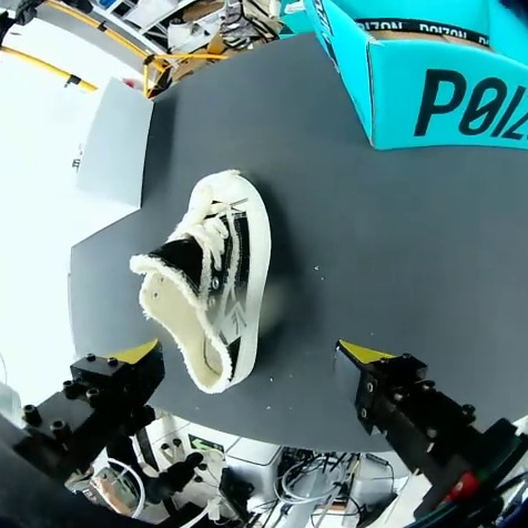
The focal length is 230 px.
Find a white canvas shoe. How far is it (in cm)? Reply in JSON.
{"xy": [210, 277], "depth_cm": 19.4}
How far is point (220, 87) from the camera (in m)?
0.337
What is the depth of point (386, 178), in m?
0.215
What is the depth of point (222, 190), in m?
0.245
